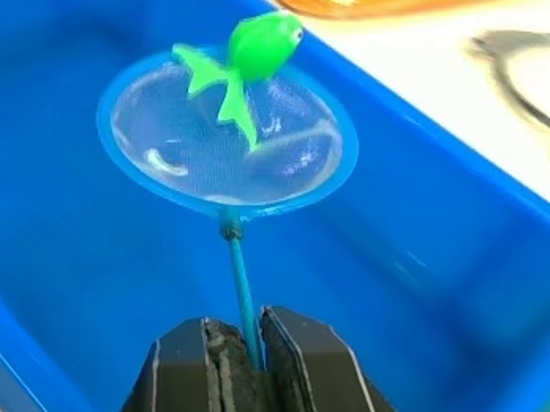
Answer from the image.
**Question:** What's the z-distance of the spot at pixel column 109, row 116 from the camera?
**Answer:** Roughly 6.7 in from the viewpoint.

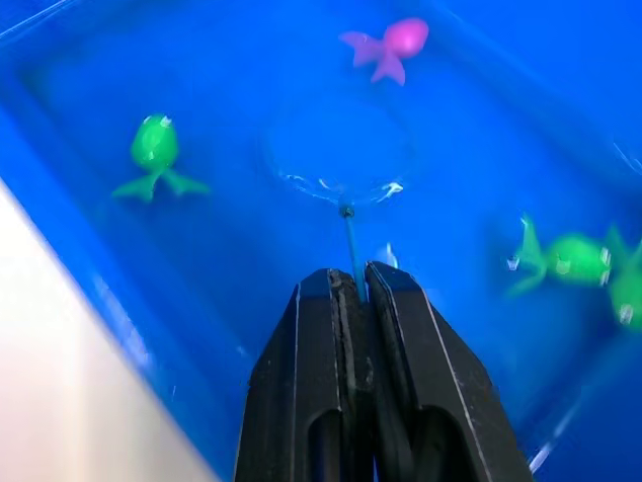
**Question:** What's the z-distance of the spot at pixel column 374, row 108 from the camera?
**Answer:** Roughly 6.7 in from the viewpoint.

